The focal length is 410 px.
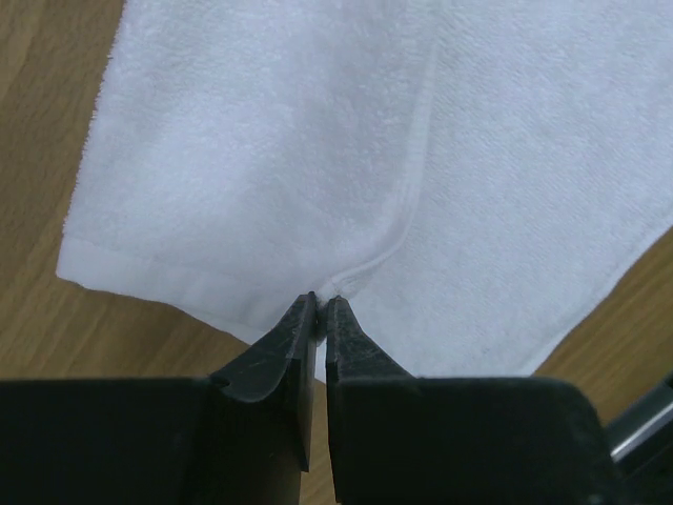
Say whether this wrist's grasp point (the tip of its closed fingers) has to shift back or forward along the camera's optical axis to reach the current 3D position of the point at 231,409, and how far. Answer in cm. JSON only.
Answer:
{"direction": "back", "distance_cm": 10.7}

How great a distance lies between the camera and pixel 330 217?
0.17m

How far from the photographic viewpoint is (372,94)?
158 mm

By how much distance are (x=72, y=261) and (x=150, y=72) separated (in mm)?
85

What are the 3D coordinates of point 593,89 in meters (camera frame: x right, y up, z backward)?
(0.101, 0.067, -0.162)

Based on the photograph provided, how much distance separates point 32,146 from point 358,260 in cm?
13.4

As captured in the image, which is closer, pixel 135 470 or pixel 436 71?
pixel 135 470

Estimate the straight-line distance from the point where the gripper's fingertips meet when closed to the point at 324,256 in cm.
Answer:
3.5

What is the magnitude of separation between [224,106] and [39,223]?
89 millimetres

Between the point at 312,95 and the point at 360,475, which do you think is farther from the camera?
the point at 312,95

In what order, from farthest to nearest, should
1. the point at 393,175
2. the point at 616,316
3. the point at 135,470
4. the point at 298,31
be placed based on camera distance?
the point at 616,316 > the point at 393,175 > the point at 298,31 > the point at 135,470

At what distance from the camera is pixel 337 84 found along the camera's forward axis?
0.15m

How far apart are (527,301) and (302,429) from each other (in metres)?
0.15

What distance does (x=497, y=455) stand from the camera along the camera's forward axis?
0.03m

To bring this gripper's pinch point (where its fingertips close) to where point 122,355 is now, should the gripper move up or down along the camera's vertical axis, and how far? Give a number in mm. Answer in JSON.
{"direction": "down", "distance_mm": 29}

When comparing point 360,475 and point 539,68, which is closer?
point 360,475

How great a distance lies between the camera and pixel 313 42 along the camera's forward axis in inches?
5.82

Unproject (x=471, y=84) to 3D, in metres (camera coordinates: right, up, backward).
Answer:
(0.051, 0.067, -0.158)

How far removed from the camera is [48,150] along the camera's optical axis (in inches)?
6.08

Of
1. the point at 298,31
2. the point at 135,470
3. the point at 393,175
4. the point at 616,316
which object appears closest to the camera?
the point at 135,470

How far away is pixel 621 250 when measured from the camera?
19.2 centimetres

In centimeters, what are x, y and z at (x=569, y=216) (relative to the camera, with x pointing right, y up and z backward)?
(10.3, 1.9, -18.3)

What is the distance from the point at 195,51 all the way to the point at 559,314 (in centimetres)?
19.8

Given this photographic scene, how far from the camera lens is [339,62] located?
0.498 ft

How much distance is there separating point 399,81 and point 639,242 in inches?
5.40

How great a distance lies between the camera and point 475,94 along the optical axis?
0.523ft

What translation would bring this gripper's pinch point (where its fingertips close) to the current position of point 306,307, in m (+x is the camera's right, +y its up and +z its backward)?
(-0.004, 0.001, 0.022)
